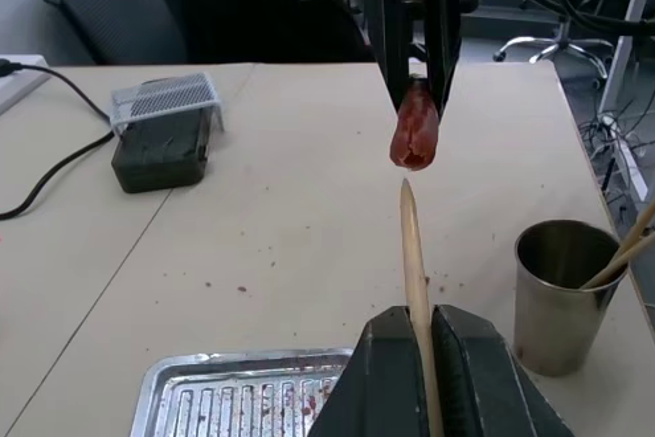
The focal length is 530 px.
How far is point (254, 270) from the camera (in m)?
0.421
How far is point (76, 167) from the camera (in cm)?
56.6
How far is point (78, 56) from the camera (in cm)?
88.8
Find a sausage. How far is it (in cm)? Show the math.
Position in the image: (413, 143)
Edges: (397, 120), (437, 130)
Size in the image = √((437 - 397)² + (130 - 120)²) = 41 px
Actual size ≈ 1.6 cm
Depth = focal length · actual size / size in the image = 530 · 1.6 / 41 = 20.7 cm
